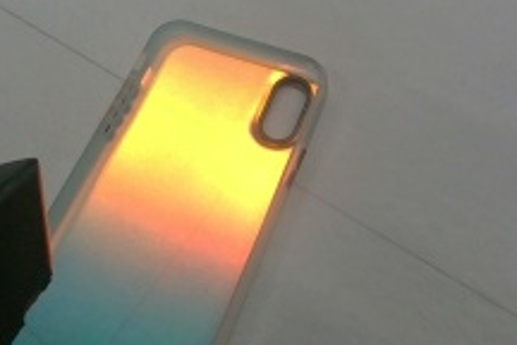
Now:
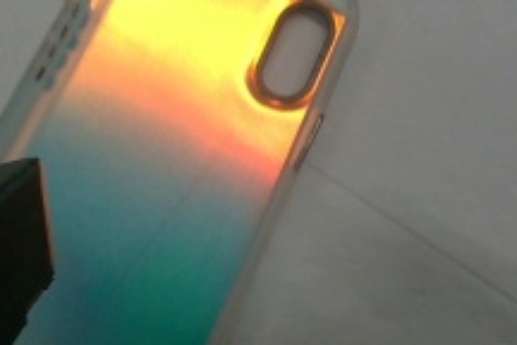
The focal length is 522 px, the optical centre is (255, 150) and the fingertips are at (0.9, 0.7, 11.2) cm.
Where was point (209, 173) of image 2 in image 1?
[224, 195]
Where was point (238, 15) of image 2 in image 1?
[243, 86]
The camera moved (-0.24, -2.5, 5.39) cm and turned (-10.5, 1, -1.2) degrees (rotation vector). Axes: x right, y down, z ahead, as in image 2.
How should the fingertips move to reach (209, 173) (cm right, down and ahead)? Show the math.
Same point in image 1: (224, 195)
Lens distortion: small
Corrected for the turn = (224, 195) rotated by (10.5, -1, 1.2) degrees = (215, 98)
Disparity in y = 98 - 173 = -75 px
Pixels from centre = 98 - 150 = -52 px
Depth = (focal length · move down - pixels from centre · move ahead) / disparity = (522 · (-2.5) - (-52) · 5.39) / (-75) = (-1305 - (-280.28)) / (-75) = -1024.72 / (-75) = 13.7 cm
Right of the camera = (x - centre x) · depth / focal length = (209 - 255) · 13.7 / 522 = -1.2 cm
Down from the camera = (y - centre y) · depth / focal length = (173 - 150) · 13.7 / 522 = 0.6 cm
From the fingertips = (right, down, depth) - fingertips = (-1.2, 0.6, 13.7) - (0.9, 0.7, 11.2) = (-2.1, -0.1, 2.5) cm
If I closed now, would that point be between the fingertips? no
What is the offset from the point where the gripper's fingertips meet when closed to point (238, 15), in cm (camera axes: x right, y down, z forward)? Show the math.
Same point in image 1: (243, 86)
Lens distortion: small
Corrected for the turn = (243, 86) rotated by (10.5, -1, 1.2) degrees = (236, -15)
Disparity in y = -15 - 15 = -30 px
Pixels from centre = -15 - 150 = -165 px
Depth = (focal length · move down - pixels from centre · move ahead) / disparity = (522 · (-2.5) - (-165) · 5.39) / (-30) = (-1305 - (-889.35)) / (-30) = -415.65 / (-30) = 13.9 cm
Right of the camera = (x - centre x) · depth / focal length = (238 - 255) · 13.9 / 522 = -0.5 cm
Down from the camera = (y - centre y) · depth / focal length = (15 - 150) · 13.9 / 522 = -3.6 cm
From the fingertips = (right, down, depth) - fingertips = (-0.5, -3.6, 13.9) - (0.9, 0.7, 11.2) = (-1.4, -4.3, 2.7) cm
If I closed now, would that point be between the fingertips? no
